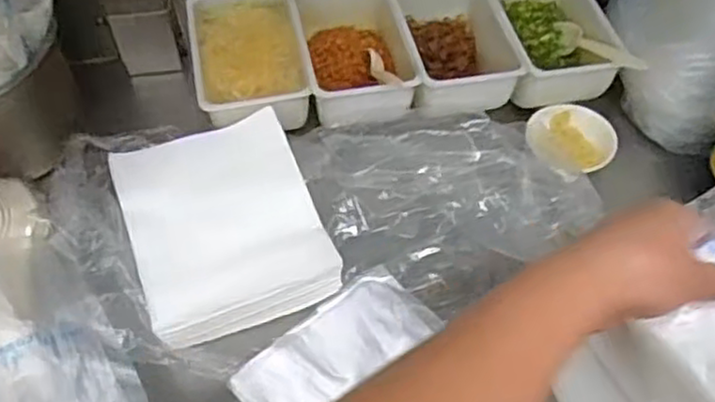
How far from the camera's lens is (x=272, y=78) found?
0.569m

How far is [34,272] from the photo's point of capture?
0.491m

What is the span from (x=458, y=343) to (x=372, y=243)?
0.245 meters

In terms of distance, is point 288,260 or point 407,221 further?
point 407,221

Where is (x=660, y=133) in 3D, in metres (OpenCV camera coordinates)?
(0.258, -0.057, 0.602)

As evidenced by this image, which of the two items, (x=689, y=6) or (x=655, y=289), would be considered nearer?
(x=655, y=289)

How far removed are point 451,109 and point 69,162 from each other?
0.299 meters

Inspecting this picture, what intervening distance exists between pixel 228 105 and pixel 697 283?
0.358 metres

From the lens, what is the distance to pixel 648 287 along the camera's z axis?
1.133ft

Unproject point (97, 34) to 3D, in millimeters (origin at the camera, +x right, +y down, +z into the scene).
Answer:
(-229, -147, 642)

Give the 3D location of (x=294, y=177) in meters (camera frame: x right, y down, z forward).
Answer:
(-0.047, -0.018, 0.536)

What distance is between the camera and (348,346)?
49.8cm

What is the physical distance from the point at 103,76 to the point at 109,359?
0.289 meters

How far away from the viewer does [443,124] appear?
1.933 feet

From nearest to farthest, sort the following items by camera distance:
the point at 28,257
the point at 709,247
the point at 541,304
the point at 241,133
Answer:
the point at 541,304, the point at 709,247, the point at 28,257, the point at 241,133

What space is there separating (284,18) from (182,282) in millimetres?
245

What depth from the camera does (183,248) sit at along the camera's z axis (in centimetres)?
50.5

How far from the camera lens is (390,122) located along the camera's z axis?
588 mm

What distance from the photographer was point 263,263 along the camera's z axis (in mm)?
500

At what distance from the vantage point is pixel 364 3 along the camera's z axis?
652mm

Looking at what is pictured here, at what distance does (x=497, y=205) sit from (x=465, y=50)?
0.566 ft

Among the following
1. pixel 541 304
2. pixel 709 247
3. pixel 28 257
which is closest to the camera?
pixel 541 304

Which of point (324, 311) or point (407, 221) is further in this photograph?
point (407, 221)
